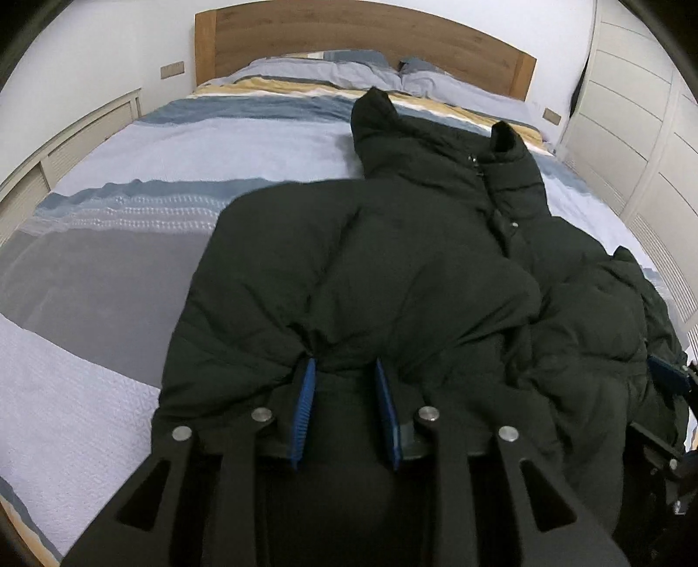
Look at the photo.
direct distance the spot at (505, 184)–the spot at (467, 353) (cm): 24.7
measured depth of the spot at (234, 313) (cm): 12.0
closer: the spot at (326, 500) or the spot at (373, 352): spot at (326, 500)
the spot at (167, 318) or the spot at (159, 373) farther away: spot at (167, 318)
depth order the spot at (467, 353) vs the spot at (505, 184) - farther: spot at (505, 184)
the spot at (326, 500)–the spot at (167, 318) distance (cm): 16.9
